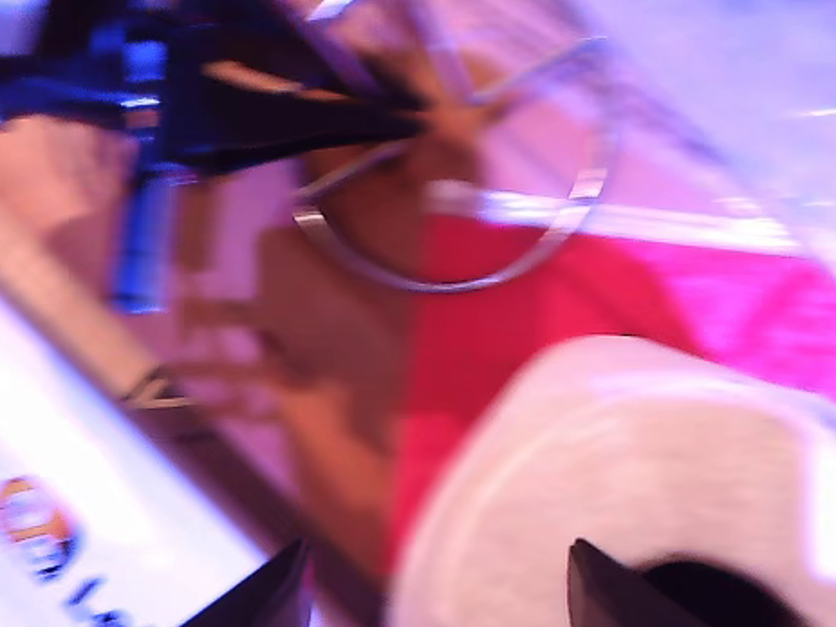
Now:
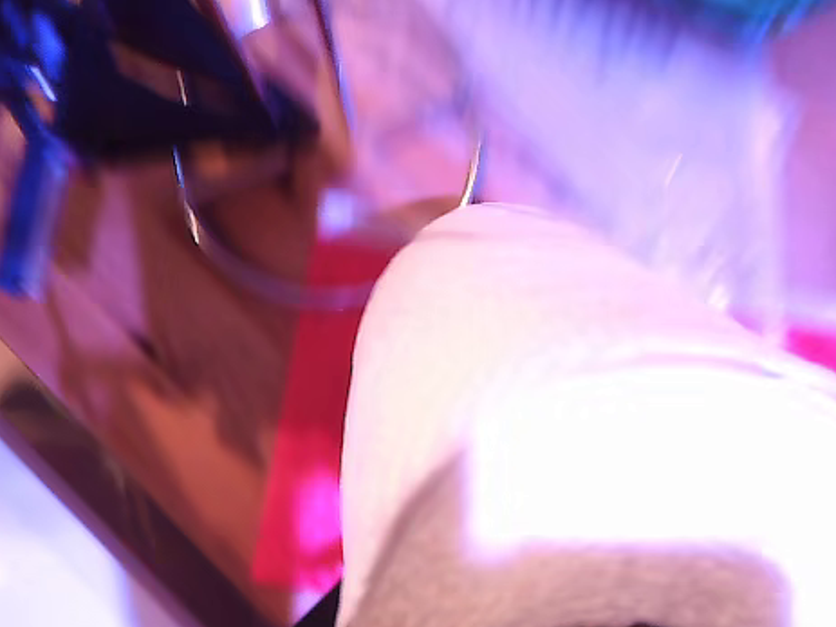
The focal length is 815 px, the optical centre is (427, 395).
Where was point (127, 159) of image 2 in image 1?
[235, 162]
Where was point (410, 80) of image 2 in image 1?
[523, 38]
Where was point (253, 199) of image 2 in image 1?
[364, 183]
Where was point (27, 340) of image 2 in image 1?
[159, 339]
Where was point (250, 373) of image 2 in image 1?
[370, 362]
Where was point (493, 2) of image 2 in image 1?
out of view
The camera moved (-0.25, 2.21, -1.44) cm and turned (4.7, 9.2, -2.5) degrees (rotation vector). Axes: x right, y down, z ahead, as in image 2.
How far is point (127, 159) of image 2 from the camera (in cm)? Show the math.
Same point in image 1: (235, 162)
Lens distortion: small
Corrected for the turn = (235, 162) rotated by (-4.7, -9.2, 2.5) degrees = (105, 212)
Parallax in y = 212 - 159 = 53 px
Pixels from centre = 212 - 395 = -183 px
Depth = (focal length · move down - pixels from centre · move ahead) / parallax = (815 · 2.21 - (-183) · (-1.44)) / 53 = (1801.15 - 263.52) / 53 = 1537.63 / 53 = 29.0 cm
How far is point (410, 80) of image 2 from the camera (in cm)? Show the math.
Same point in image 1: (523, 38)
Lens distortion: small
Corrected for the turn = (523, 38) rotated by (-4.7, -9.2, 2.5) degrees = (404, 119)
Parallax in y = 119 - 80 = 39 px
Pixels from centre = 119 - 395 = -276 px
Depth = (focal length · move down - pixels from centre · move ahead) / parallax = (815 · 2.21 - (-276) · (-1.44)) / 39 = (1801.15 - 397.44) / 39 = 1403.71 / 39 = 36.0 cm
